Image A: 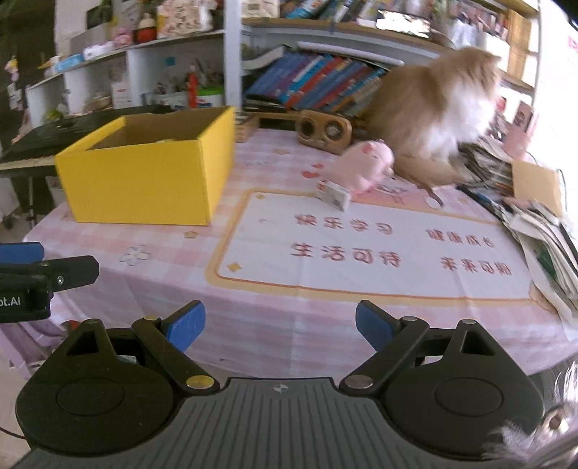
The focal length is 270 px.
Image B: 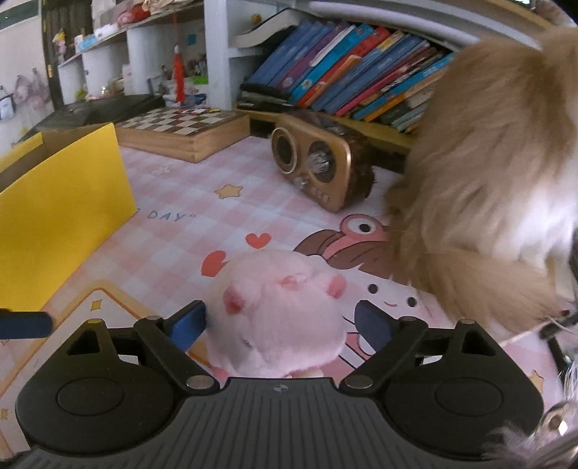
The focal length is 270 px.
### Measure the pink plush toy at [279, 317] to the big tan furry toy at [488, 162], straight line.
209 millimetres.

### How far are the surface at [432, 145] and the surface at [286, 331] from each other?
228 millimetres.

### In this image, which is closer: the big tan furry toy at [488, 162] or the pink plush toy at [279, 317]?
The pink plush toy.

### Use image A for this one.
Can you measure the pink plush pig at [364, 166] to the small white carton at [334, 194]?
61 millimetres.

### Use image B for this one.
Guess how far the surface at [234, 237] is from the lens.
264 millimetres.

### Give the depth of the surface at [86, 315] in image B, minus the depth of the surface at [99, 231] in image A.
-140 millimetres.

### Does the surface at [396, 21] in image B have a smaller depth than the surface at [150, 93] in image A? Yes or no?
Yes.

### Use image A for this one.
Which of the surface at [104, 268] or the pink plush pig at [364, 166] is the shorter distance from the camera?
The surface at [104, 268].

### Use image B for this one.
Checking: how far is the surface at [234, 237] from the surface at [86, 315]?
163 millimetres.

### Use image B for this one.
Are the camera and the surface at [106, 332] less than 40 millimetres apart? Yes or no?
No.

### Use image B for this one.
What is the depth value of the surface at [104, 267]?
227 millimetres.

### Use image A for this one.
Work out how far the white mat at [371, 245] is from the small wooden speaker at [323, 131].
333 millimetres.

